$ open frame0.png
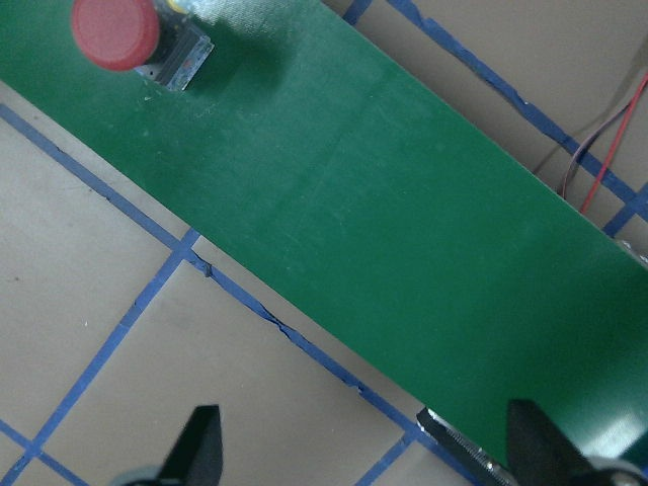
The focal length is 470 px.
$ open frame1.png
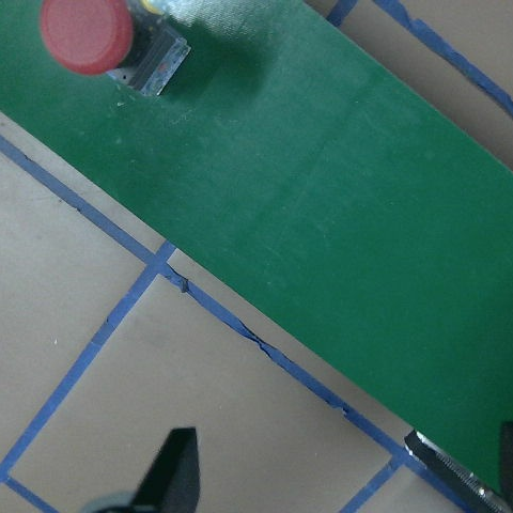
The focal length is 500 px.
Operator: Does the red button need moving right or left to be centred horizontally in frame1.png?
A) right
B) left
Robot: A)
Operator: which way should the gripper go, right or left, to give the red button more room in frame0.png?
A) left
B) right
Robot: B)
